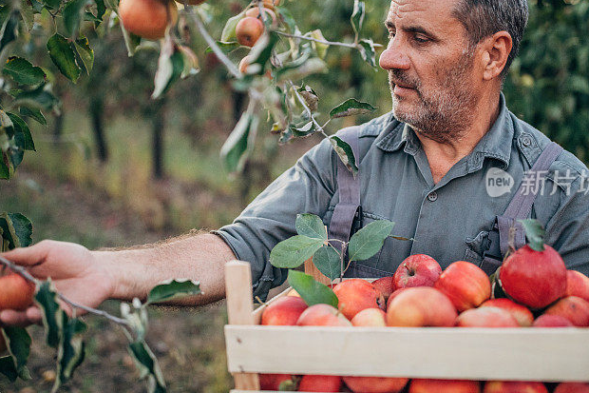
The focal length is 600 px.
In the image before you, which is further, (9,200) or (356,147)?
(9,200)

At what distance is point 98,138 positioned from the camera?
8.31m

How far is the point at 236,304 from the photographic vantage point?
102cm

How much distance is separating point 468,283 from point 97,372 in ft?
9.29

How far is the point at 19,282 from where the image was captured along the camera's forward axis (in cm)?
101

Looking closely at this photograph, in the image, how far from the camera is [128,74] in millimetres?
6525

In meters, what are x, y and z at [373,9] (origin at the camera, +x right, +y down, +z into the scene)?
(0.45, -1.07, 3.39)

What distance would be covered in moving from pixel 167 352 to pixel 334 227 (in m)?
2.27

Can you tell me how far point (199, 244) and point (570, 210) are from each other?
100cm

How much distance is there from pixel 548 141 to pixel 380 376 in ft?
3.80

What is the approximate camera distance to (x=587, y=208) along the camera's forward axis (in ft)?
5.22

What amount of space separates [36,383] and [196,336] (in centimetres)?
95

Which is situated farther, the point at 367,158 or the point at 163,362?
the point at 163,362

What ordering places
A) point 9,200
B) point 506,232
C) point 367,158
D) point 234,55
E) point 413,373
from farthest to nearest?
1. point 9,200
2. point 234,55
3. point 367,158
4. point 506,232
5. point 413,373

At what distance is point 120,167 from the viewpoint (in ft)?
27.0

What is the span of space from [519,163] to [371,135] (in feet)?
1.52

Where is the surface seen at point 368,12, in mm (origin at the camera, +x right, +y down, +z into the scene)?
(431, -1073, 3466)

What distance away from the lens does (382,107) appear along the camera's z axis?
368cm

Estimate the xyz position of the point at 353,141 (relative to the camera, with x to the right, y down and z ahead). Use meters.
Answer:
(0.19, -0.17, 1.88)

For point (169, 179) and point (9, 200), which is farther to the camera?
point (169, 179)

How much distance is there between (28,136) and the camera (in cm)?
131

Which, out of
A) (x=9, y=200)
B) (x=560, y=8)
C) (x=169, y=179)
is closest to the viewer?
(x=560, y=8)

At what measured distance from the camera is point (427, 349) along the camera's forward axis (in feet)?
3.05
